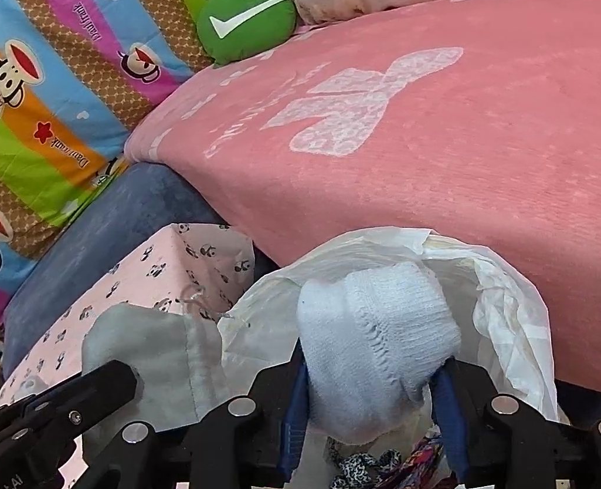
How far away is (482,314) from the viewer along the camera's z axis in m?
0.205

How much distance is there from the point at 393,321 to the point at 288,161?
0.334 metres

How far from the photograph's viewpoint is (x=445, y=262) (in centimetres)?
24.2

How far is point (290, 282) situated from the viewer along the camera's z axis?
1.027ft

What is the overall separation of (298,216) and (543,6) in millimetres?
564

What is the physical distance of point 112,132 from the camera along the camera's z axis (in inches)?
41.21

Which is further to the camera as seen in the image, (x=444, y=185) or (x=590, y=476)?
(x=444, y=185)

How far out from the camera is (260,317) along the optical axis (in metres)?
0.310

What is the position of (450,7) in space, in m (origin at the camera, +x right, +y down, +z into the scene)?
(0.293, -0.511, 0.606)

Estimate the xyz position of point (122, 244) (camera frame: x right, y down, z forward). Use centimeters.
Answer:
(-42.4, -0.1, 78.7)

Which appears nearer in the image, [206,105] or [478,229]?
[478,229]

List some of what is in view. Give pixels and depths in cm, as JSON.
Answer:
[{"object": "open white trash bag", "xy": [509, 300], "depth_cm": 18.6}, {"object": "pale blue sock", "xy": [377, 323], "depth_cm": 9.3}]

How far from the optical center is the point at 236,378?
0.930 feet

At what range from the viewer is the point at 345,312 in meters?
0.098

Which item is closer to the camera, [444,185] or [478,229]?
[478,229]

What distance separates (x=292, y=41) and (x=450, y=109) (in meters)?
0.847

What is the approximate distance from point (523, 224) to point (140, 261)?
51.4 cm

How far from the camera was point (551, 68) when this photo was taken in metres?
0.296
